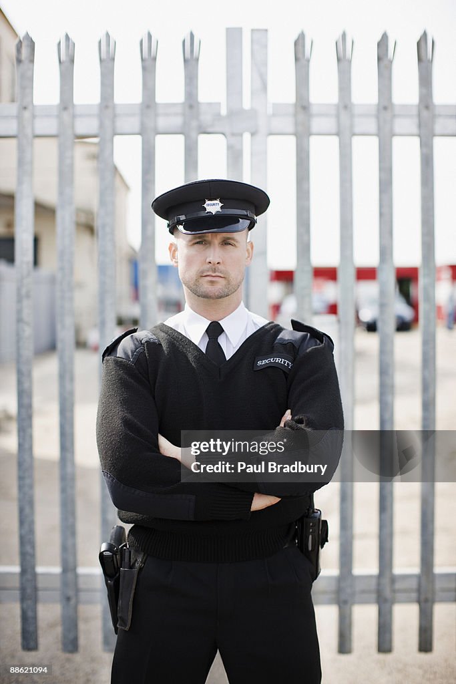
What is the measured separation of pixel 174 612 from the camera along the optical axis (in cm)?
178

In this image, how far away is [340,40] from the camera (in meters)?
2.58

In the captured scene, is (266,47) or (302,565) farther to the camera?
(266,47)

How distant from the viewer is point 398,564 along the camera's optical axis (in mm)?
3836

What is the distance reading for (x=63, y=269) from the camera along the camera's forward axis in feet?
8.67

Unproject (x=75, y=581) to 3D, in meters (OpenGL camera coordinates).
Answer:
(-0.77, -1.21, -2.71)

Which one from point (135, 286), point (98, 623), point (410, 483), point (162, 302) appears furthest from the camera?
point (135, 286)

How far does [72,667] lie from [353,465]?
1.77 m

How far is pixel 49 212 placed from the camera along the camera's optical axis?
1989cm

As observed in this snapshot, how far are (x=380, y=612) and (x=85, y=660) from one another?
156 centimetres

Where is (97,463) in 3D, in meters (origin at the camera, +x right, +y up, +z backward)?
(-1.62, -1.50, -6.61)

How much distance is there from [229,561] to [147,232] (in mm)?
1541

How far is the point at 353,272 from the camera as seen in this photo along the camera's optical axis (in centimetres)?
265

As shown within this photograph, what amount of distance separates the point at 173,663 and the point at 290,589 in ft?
1.48

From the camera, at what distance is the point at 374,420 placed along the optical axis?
27.6ft

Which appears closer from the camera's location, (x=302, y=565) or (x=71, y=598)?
(x=302, y=565)

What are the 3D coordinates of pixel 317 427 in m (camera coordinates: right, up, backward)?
(0.29, -0.28, -1.76)

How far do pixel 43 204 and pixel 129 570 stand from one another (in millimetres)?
18974

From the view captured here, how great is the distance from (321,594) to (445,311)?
2582cm

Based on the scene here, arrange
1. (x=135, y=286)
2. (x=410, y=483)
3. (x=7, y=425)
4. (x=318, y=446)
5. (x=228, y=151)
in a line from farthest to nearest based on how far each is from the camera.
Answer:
(x=135, y=286) > (x=7, y=425) > (x=410, y=483) > (x=228, y=151) > (x=318, y=446)

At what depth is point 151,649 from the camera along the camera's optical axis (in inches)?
70.2

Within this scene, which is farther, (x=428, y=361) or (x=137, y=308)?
(x=137, y=308)

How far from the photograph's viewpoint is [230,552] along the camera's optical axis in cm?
181
